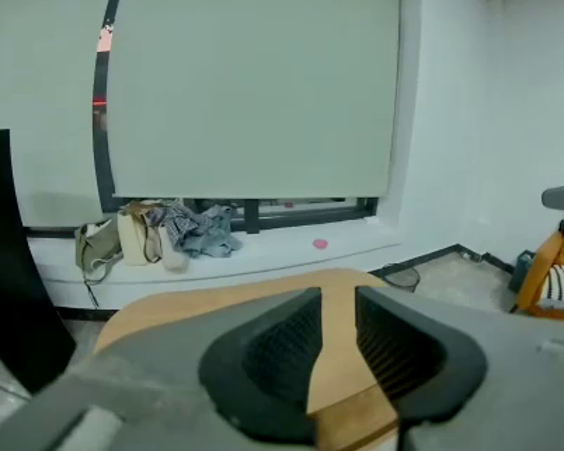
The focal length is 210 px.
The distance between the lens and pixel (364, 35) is 821 millimeters.
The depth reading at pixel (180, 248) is 973 millimeters.
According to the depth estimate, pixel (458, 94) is 932 millimeters from the camera.
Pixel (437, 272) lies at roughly 1440 millimeters from the camera.
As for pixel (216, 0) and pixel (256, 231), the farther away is pixel (256, 231).
